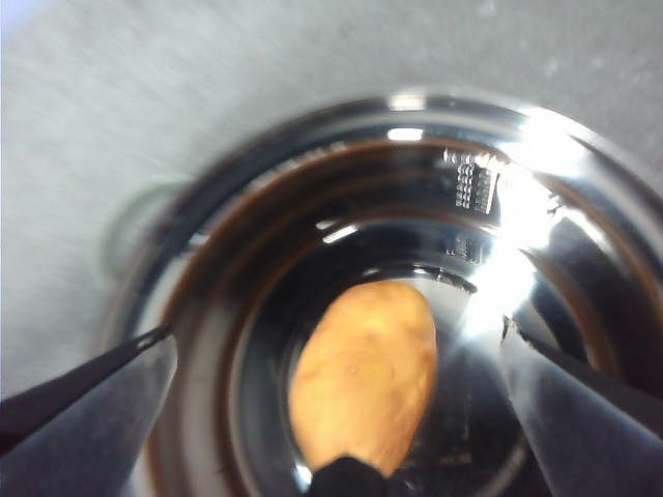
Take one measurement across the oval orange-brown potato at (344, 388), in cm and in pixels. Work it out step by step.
Physical span ~ 6.5 cm
Edges: (289, 388), (432, 388)
Span in the image = 432 - 289 = 143 px
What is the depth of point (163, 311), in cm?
21.0
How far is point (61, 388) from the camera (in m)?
0.091
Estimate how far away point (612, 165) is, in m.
0.175
